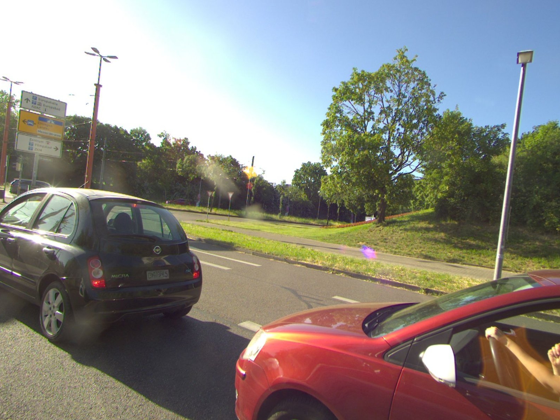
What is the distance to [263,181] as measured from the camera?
207 ft

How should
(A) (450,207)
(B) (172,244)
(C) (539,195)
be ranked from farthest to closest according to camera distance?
(A) (450,207)
(C) (539,195)
(B) (172,244)

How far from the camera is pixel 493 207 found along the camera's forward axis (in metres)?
19.1

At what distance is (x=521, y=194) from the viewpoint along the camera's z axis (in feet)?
60.4

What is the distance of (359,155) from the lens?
19.5m

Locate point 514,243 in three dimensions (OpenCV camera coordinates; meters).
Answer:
(11.53, 1.59, 16.46)

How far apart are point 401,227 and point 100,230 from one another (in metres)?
21.1

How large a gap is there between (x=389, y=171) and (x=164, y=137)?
65.0 m

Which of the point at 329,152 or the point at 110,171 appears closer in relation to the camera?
the point at 329,152

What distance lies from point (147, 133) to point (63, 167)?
56.7ft

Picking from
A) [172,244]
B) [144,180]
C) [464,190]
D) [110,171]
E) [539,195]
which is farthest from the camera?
[144,180]

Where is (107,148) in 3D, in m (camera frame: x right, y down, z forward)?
(-30.80, -10.61, 63.46)

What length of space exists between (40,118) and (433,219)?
968 inches

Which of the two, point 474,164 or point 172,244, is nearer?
point 172,244

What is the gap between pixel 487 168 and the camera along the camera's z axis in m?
18.8

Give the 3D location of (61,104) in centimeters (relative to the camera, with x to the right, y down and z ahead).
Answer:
(-1307, -610, 2144)

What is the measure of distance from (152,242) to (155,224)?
30cm

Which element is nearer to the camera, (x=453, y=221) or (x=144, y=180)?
(x=453, y=221)

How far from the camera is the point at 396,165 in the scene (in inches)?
806

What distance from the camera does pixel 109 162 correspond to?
63.4 meters

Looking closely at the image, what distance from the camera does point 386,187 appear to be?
64.6ft

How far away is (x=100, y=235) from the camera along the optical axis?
357cm

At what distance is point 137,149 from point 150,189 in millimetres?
8057
